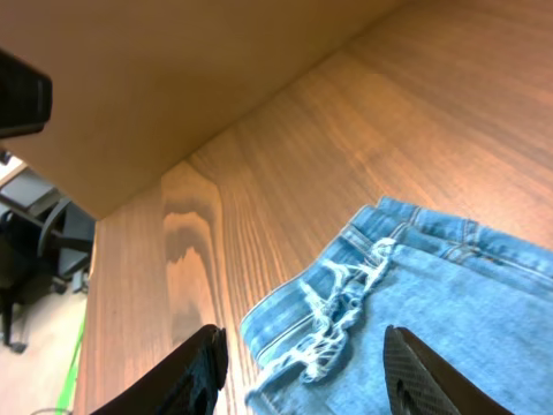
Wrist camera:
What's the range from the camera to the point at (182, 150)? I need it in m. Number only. 0.632
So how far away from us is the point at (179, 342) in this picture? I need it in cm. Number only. 40.2
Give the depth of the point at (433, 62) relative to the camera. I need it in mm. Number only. 452
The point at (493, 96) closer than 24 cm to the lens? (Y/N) N
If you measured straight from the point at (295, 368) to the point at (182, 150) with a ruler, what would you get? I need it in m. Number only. 0.460
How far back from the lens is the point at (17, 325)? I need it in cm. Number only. 227.6
